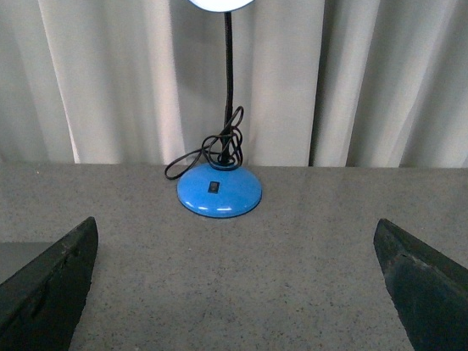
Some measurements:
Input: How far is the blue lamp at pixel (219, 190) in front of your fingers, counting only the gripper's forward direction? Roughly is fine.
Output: Approx. 0.35 metres.
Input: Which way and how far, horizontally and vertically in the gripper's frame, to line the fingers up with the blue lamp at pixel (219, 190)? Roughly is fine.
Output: Right by 0.02 metres / down by 0.24 metres.
